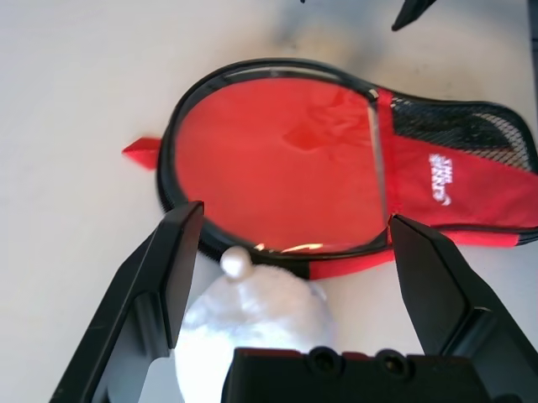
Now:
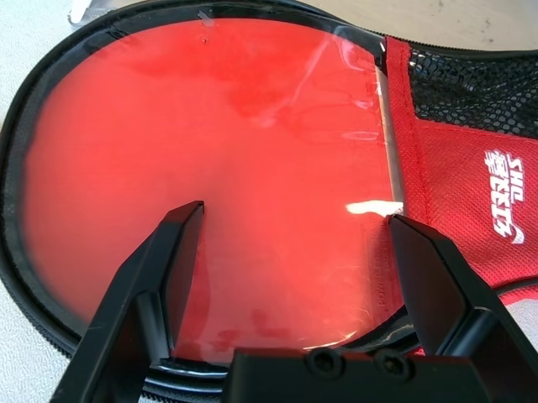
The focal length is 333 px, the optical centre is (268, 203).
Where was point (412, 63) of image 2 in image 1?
[393, 104]
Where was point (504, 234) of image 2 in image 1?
[439, 199]
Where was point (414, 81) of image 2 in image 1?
[394, 114]
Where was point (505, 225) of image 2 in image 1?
[440, 194]
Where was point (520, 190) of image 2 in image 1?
[449, 176]
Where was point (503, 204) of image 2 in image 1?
[439, 183]
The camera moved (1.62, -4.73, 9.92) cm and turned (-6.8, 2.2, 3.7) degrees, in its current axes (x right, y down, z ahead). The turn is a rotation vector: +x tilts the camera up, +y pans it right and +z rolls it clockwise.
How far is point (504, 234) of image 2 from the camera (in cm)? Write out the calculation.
In image 1: (439, 199)
Lens distortion: small
Corrected for the turn = (439, 199) rotated by (6.8, -2.2, -3.7) degrees = (423, 149)
Disparity in y = 149 − 234 = -85 px
Pixels from centre = 149 − 203 = -54 px
Depth = (focal length × move down − pixels from centre × move ahead) / disparity = (333 × (-4.73) − (-54) × 9.92) / (-85) = (-1575.09 − (-535.68)) / (-85) = -1039.41 / (-85) = 12.2 cm
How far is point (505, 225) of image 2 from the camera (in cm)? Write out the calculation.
In image 1: (440, 194)
Lens distortion: small
Corrected for the turn = (440, 194) rotated by (6.8, -2.2, -3.7) degrees = (424, 144)
Disparity in x = 424 − 505 = -81 px
Pixels from centre = 424 − 268 = 156 px
Depth = (focal length × move right − pixels from centre × move ahead) / disparity = (333 × 1.62 − 156 × 9.92) / (-81) = (539.46 − 1547.52) / (-81) = -1008.06 / (-81) = 12.4 cm
